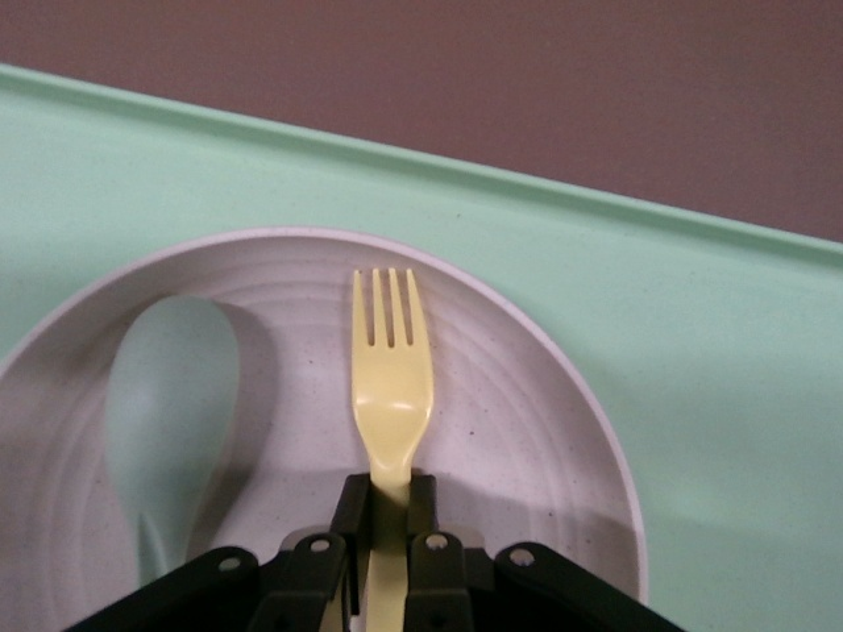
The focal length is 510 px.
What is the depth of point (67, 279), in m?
0.164
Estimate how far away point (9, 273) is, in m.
0.164
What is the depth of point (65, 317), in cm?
13.9
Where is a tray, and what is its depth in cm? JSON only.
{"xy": [698, 321], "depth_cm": 17.0}
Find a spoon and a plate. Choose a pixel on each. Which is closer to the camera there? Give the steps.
Spoon: pixel (171, 395), depth ≈ 14.1 cm
Plate: pixel (519, 447), depth ≈ 16.5 cm
Depths: 14.1 < 16.5
Closer: spoon
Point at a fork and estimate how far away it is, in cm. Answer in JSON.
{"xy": [390, 362], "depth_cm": 15.2}
